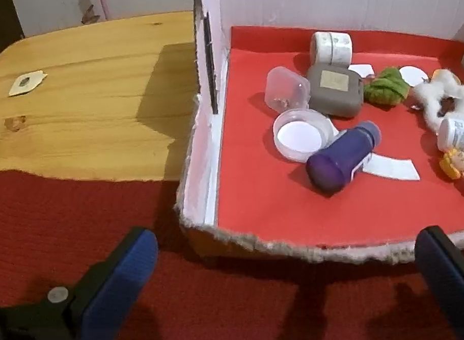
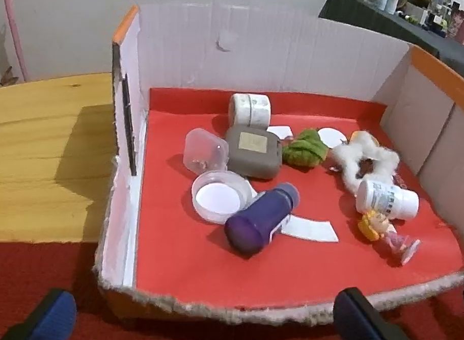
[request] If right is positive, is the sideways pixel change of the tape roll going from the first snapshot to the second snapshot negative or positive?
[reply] negative
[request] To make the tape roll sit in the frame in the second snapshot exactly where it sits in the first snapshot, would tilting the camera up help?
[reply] no
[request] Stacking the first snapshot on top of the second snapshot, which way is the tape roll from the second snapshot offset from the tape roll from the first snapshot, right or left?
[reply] left
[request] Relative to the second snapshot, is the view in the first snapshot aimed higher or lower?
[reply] lower
